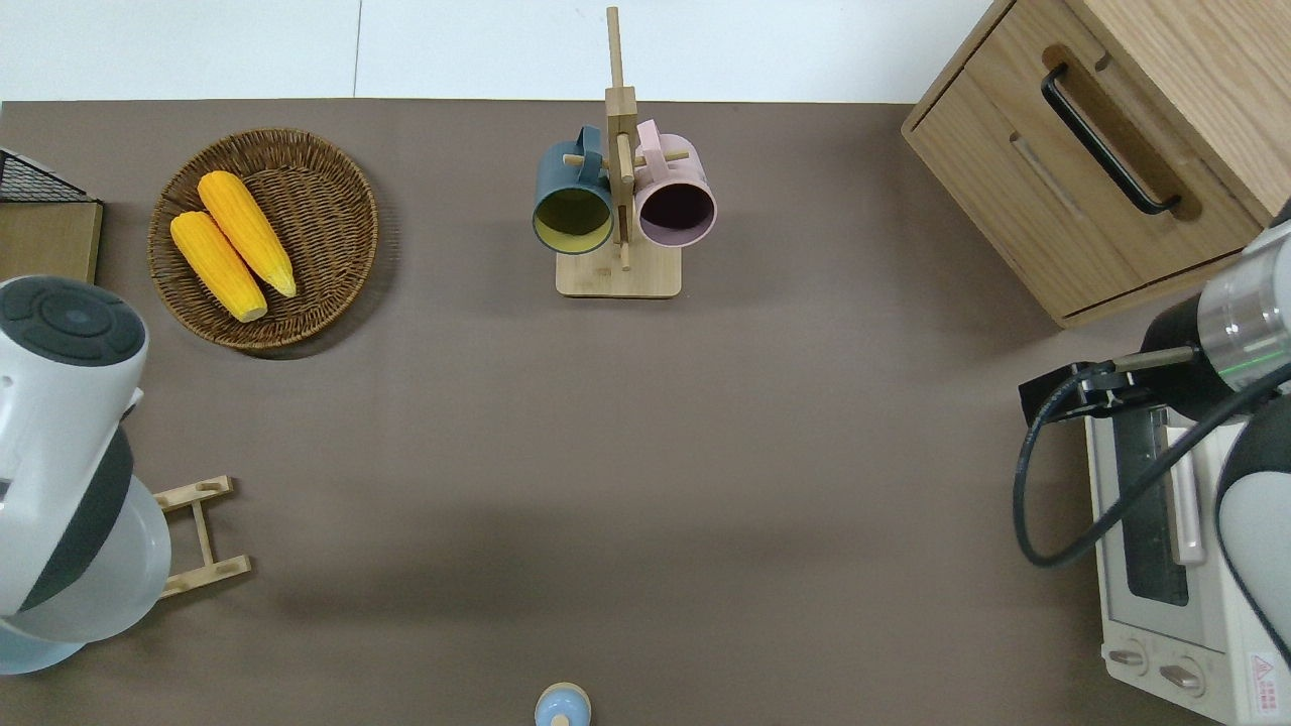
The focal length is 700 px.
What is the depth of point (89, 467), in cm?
38.1
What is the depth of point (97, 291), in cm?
40.4
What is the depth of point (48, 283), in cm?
38.7
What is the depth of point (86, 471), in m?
0.378
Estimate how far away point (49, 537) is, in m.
0.355
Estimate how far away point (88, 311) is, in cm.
39.2
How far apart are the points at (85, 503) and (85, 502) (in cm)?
0.1
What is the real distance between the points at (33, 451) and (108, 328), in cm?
7.4
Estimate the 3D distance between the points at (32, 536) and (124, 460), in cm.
6.6
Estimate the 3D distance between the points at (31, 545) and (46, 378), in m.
0.084
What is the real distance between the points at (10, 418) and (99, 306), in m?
0.076
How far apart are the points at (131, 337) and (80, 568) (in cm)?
12.8
